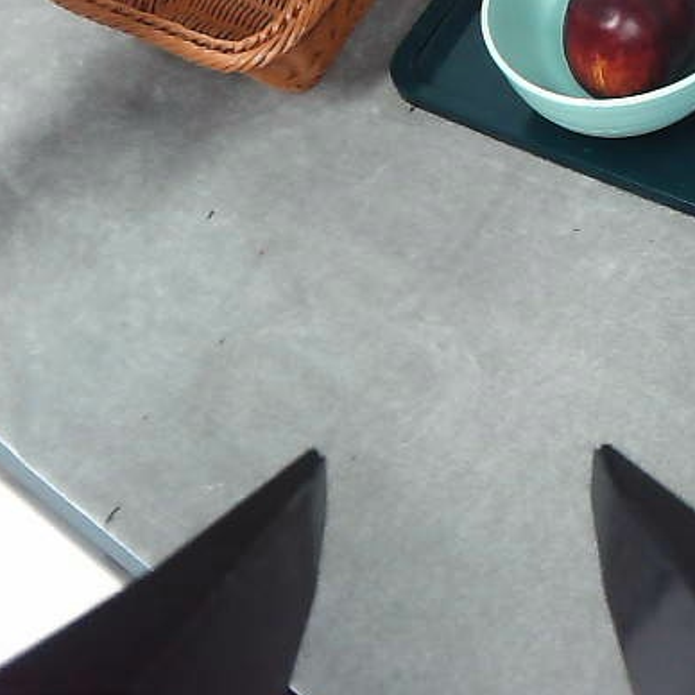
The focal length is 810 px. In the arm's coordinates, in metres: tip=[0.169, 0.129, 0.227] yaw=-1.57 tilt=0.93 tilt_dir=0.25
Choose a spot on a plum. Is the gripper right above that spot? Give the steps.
Plum: pixel (633, 24)
Spot straight below the gripper: (629, 635)
Error right in the image ~ 0.032 m
Error up in the image ~ 0.233 m
Image right, in the arm's axes = (cos(yaw), sin(yaw)) = (cos(-1.57), sin(-1.57)) = (0.001, -1.000)
Image up, in the arm's axes = (-sin(yaw), cos(yaw)) = (1.000, 0.001)
Move = error right * image right + error up * image up = 0.032 * (0.001, -1.000) + 0.233 * (1.000, 0.001) = (0.233, -0.032) m
Target = tip + move = (0.169, 0.129) + (0.233, -0.032) = (0.402, 0.097) m
Length of the move = sqrt(0.233**2 + (-0.032)**2) = 0.235 m
Lined up (within 0.02 m)? 0.235 >= 0.02, so no
